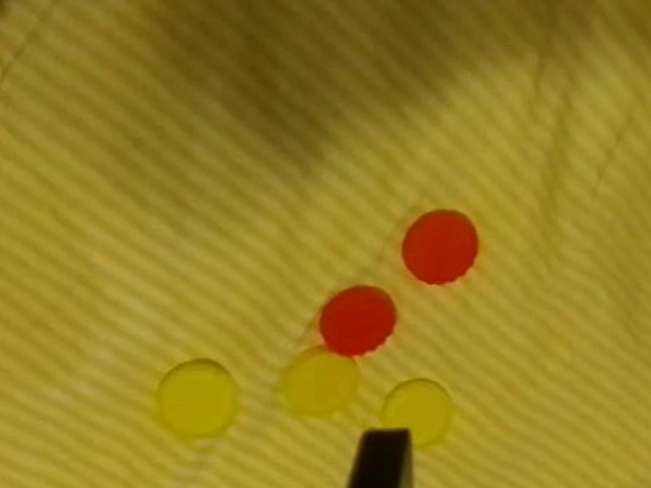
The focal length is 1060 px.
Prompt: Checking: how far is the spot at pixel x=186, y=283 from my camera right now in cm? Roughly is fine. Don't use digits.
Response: forty-three centimetres

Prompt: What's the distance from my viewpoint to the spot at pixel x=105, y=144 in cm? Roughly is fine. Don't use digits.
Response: forty-one centimetres

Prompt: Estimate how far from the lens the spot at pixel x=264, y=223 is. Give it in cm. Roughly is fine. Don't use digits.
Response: forty-three centimetres

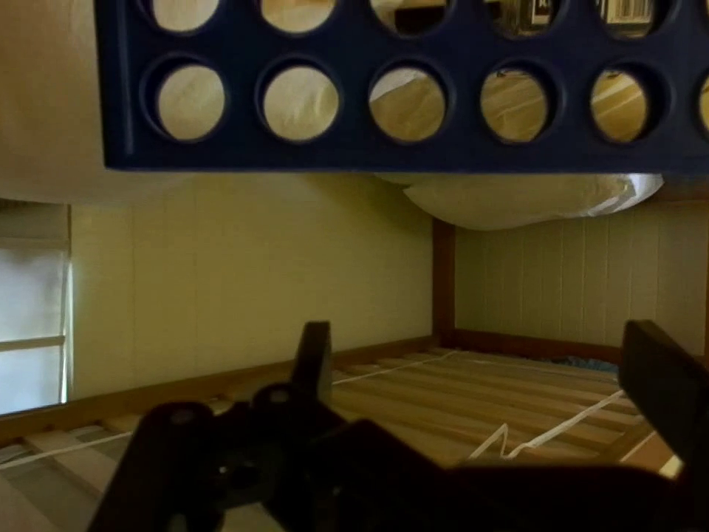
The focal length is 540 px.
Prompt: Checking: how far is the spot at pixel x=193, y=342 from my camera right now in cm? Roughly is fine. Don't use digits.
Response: one hundred forty-one centimetres

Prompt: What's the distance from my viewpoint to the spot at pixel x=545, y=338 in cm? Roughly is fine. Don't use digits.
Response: one hundred seventy-nine centimetres

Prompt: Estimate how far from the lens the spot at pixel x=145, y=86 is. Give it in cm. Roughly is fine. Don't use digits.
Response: seventeen centimetres

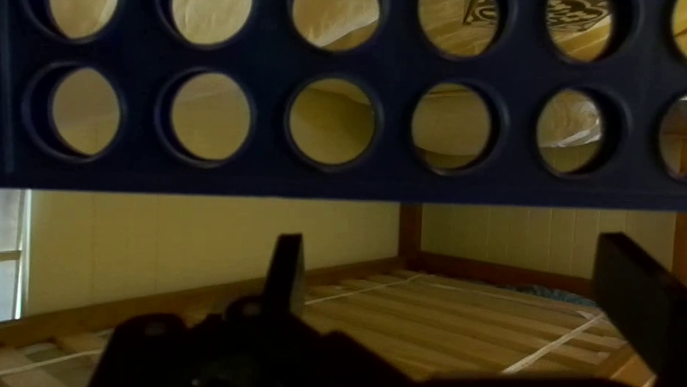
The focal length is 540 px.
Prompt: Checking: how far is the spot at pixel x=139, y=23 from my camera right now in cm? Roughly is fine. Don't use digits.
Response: fourteen centimetres

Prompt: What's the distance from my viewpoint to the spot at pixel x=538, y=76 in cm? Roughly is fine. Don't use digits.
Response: fifteen centimetres

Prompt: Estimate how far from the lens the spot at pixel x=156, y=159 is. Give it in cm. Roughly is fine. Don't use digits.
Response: fifteen centimetres

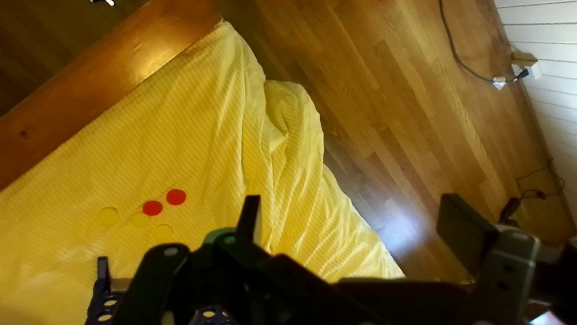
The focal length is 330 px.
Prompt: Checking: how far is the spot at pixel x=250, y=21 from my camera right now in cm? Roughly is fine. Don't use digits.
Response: one hundred twenty-four centimetres

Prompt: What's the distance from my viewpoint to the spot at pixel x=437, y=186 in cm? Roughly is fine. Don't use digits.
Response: one hundred sixty-eight centimetres

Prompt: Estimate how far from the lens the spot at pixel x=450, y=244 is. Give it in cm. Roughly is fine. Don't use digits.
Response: fifteen centimetres

